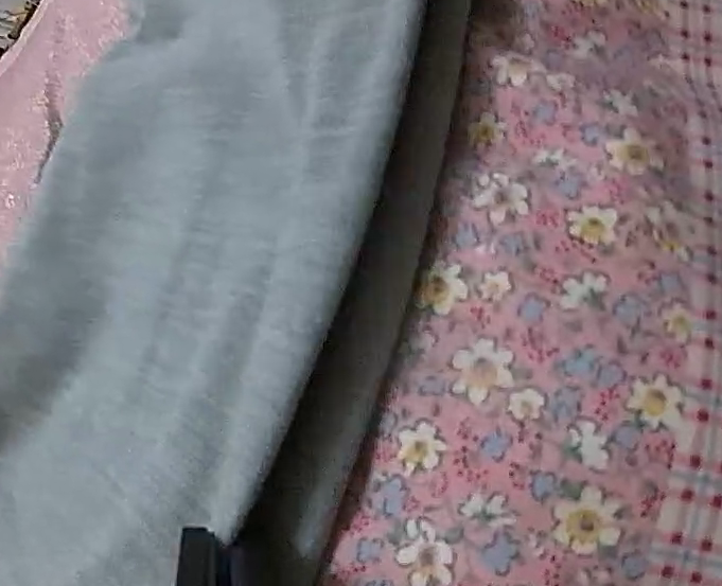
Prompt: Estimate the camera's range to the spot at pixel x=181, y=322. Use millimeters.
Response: It's about 159 mm away.

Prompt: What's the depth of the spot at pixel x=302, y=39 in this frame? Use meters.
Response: Somewhere near 0.173 m.

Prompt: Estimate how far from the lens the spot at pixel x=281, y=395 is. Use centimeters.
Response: About 12.9 cm from the camera.

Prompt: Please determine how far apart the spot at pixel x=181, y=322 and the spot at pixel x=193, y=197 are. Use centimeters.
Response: The distance is about 3.9 cm.

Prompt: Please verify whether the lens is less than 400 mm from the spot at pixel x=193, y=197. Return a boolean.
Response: True

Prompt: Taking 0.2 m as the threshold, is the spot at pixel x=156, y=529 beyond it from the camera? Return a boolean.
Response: False

